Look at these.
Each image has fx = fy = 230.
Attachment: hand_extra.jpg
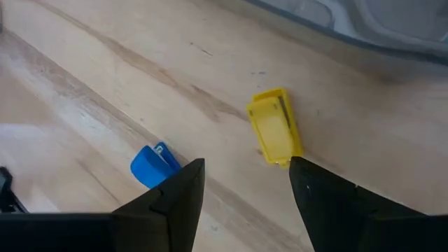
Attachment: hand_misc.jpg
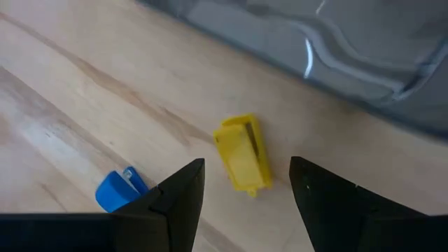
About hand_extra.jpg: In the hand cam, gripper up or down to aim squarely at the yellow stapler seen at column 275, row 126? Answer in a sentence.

To line up on the yellow stapler seen at column 275, row 126, the camera view shows the gripper should go up.

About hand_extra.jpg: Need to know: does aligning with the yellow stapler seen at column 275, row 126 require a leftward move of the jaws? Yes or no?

no

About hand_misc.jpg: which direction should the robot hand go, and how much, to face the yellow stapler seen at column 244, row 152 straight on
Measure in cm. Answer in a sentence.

To face the yellow stapler seen at column 244, row 152 head-on, the hand should translate 0.2 cm left and 0.9 cm up.

